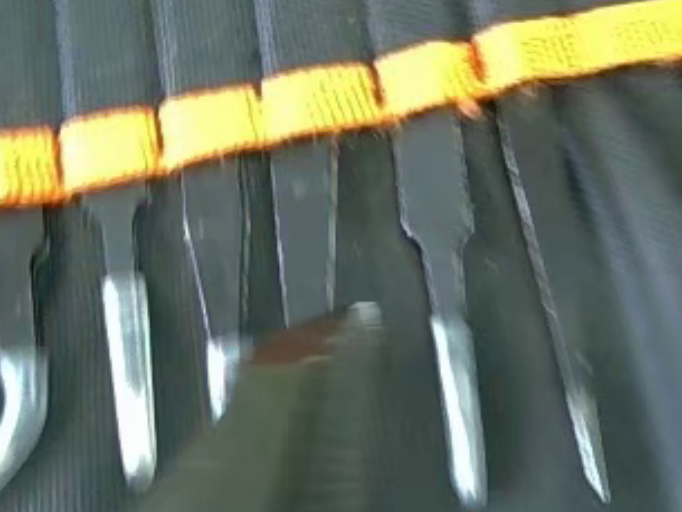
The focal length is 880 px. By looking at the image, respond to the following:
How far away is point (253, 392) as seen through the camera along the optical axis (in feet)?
0.254

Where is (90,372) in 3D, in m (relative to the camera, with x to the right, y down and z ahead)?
(-0.034, 0.016, 0.128)

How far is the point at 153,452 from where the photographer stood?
4.87 inches

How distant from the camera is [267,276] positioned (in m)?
0.129

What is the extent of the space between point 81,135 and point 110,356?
33 millimetres

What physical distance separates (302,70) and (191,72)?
1.7 centimetres

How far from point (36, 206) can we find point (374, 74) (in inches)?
2.09

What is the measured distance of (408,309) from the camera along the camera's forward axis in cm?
12.7

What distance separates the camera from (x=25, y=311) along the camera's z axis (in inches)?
5.12

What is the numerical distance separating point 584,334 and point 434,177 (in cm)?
3.2

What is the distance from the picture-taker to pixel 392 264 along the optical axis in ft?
0.422

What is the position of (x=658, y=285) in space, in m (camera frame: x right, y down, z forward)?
(0.044, 0.004, 0.119)

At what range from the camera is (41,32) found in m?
0.144

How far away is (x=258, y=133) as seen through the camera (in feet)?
0.436

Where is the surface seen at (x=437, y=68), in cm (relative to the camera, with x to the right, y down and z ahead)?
(1.5, -2.9, 13.4)

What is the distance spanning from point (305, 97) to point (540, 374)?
5.3 centimetres

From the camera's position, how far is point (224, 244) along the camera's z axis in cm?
13.0

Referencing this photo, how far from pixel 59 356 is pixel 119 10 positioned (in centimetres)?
5.5
